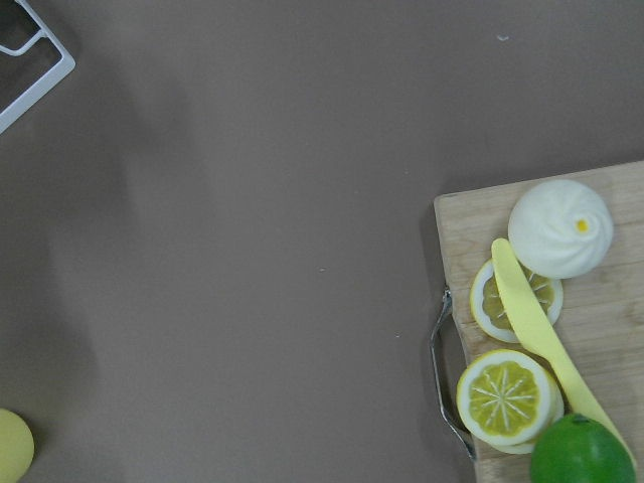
how far apart the spot at pixel (437, 170) and the spot at pixel (614, 282)
Use meters. 0.134 metres
i need the depth for the spot at pixel (437, 170)
Use meters. 0.321 metres
What is the direct line distance between the spot at pixel (127, 358) and the spot at pixel (98, 325)? Use meters. 0.032 metres
How far back from the lens is the spot at pixel (127, 358)? Use meters. 0.332 metres
